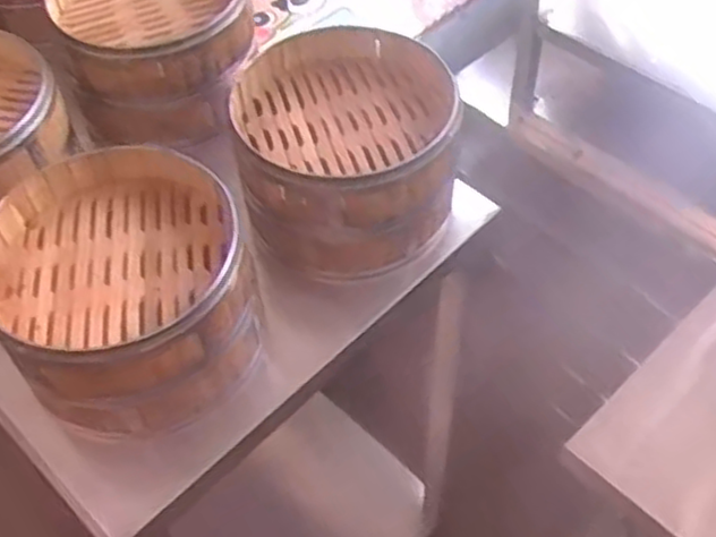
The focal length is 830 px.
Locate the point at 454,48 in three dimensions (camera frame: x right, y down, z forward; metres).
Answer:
(0.160, -0.363, 1.350)

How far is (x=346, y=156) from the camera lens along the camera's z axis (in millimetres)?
767

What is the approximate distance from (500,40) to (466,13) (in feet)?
0.31

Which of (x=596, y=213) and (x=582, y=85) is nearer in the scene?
(x=596, y=213)

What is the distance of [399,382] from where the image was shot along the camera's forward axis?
1513mm

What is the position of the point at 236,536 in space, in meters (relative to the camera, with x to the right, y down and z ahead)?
(-0.220, 0.485, 1.509)

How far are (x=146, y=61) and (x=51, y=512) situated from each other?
4.829ft

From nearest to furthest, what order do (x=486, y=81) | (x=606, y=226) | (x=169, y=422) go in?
1. (x=169, y=422)
2. (x=606, y=226)
3. (x=486, y=81)

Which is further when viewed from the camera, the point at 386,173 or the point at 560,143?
the point at 560,143

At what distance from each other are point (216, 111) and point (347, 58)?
0.16m

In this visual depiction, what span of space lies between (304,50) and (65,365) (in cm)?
39.3

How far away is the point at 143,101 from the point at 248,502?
858 millimetres

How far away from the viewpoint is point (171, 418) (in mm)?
699

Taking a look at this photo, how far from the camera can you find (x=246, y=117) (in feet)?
2.59

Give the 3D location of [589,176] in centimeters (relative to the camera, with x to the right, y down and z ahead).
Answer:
(35.2, -14.0, 125.0)

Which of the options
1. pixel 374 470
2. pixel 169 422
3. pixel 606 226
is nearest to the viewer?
pixel 169 422

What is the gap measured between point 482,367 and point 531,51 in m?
0.50

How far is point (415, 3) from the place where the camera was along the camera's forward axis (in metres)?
1.37

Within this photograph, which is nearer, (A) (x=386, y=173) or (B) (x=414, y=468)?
(A) (x=386, y=173)

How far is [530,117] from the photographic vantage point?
4.161ft

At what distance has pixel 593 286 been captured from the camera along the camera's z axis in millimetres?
1228

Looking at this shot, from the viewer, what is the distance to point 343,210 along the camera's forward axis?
0.72 meters

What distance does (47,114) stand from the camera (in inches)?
31.06
